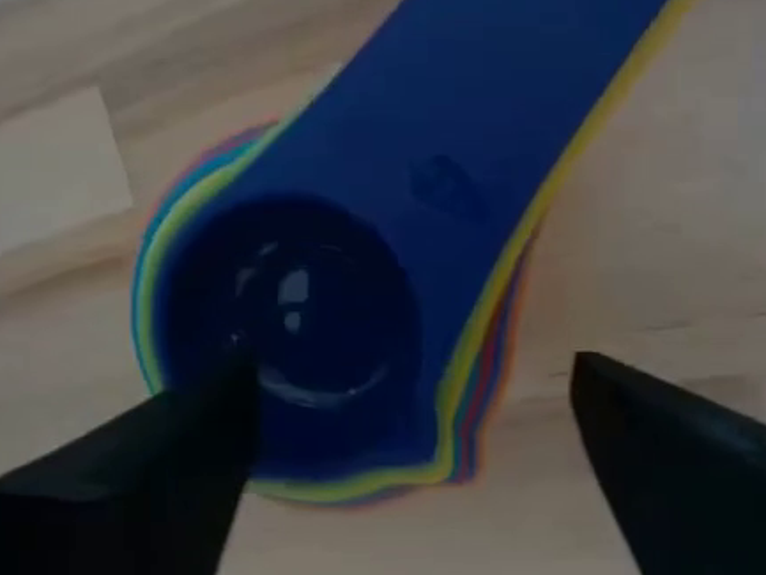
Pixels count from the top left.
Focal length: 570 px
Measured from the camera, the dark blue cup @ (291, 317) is 0.125 metres away.
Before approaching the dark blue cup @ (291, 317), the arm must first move 0.028 metres to the left and 0.005 metres up.
